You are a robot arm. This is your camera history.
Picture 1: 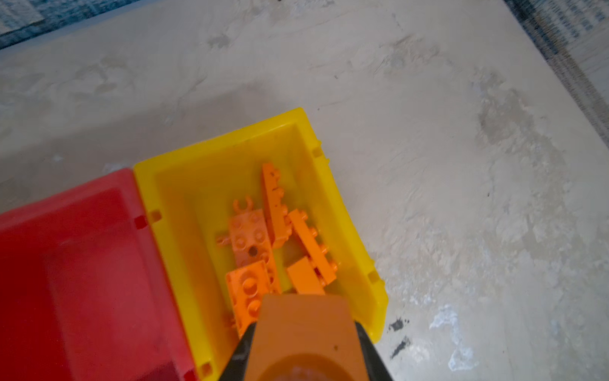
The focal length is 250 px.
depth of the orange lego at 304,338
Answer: Approx. 7.1 cm
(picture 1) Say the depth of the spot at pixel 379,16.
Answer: Approx. 31.1 cm
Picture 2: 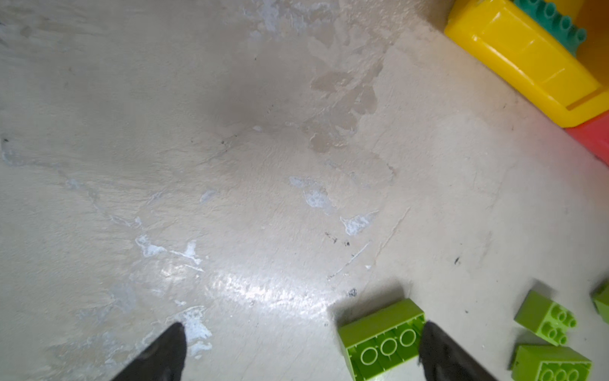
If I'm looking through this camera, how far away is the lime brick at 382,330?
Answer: Approx. 18.4 cm
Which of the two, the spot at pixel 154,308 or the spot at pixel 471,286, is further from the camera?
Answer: The spot at pixel 471,286
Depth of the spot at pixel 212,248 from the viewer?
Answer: Approx. 17.2 cm
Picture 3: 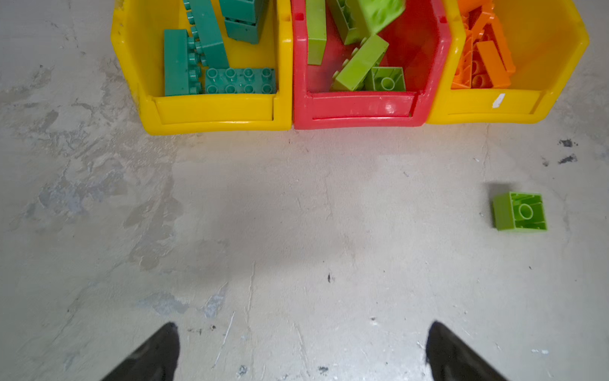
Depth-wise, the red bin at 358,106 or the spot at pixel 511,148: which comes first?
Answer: The red bin at 358,106
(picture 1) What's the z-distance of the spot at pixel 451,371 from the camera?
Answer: Approx. 24.4 cm
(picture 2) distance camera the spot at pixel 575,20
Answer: Approx. 20.1 cm
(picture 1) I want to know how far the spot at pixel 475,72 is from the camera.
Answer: Approx. 31.7 cm
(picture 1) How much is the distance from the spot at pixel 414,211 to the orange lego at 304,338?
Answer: Approx. 23.0 cm
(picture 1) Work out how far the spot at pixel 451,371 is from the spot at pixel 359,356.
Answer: Approx. 24.7 cm
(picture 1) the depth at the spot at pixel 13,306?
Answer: Approx. 17.0 cm
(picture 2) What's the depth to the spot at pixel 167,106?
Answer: Approx. 15.4 cm
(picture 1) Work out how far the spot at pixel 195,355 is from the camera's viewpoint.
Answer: Approx. 14.5 cm
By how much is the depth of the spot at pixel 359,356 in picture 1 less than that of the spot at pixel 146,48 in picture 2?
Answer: 8.0 cm
